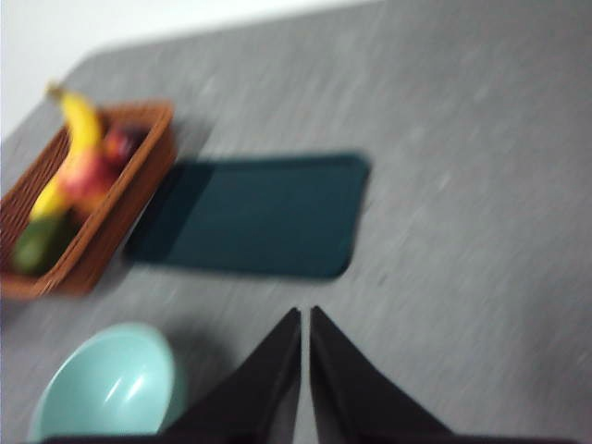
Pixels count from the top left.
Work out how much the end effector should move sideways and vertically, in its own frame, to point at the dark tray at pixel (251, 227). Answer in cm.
5.6 centimetres to the left, 9.4 centimetres down
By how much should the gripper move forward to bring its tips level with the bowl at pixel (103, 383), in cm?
18.2 centimetres
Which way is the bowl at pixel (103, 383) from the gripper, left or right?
Left
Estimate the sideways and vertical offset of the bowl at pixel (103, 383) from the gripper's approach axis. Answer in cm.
17.3 centimetres to the left, 18.9 centimetres down
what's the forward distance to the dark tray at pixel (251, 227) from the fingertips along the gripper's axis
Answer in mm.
306 millimetres
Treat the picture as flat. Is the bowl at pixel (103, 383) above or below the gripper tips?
Below
